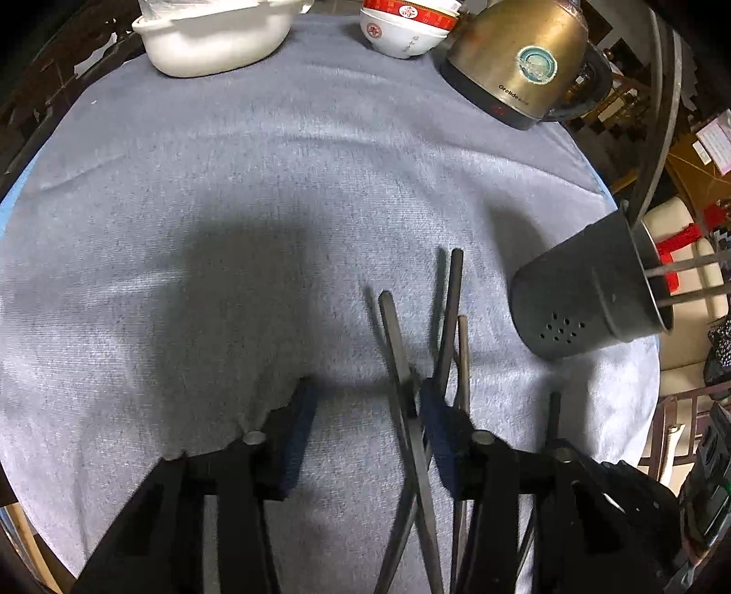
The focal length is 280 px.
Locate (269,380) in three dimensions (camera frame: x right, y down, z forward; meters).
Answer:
(-0.043, 0.030, 0.117)

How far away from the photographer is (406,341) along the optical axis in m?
0.141

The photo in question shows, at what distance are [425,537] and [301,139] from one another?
0.827 feet

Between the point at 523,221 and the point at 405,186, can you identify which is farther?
the point at 523,221

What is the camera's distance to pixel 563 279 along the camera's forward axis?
128mm

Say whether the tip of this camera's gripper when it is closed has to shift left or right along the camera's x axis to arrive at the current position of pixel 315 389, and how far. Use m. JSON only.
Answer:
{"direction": "left", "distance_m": 0.022}

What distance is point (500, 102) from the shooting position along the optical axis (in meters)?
0.227

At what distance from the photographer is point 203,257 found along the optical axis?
0.402ft

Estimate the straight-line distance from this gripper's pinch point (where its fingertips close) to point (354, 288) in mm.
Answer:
49

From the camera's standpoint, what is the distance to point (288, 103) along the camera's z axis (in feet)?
0.549

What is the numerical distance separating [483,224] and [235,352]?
17.7 cm

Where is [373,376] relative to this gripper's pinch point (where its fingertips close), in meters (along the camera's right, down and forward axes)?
(0.004, -0.005, 0.001)

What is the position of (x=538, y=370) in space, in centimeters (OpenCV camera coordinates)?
(11.7, 3.8, 16.2)

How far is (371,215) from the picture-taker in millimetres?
156

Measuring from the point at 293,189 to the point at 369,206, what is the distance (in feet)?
0.150

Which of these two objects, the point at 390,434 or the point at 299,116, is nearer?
the point at 390,434

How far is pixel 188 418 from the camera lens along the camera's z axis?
10.2 centimetres

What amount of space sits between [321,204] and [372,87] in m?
0.162

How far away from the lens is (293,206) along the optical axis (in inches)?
5.66

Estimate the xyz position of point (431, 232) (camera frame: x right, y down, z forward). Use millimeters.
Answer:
(41, -50, 165)

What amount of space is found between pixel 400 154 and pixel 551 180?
205mm

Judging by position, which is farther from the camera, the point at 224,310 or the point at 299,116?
the point at 299,116

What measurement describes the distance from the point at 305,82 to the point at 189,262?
19.2 centimetres

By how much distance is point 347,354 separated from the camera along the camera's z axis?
0.429 feet

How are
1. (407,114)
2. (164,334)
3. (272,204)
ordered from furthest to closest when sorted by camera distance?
(407,114)
(272,204)
(164,334)

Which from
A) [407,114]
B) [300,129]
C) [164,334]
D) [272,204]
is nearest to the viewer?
[164,334]

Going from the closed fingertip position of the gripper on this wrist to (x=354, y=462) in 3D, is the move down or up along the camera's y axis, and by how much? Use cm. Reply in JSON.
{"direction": "down", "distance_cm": 3.4}
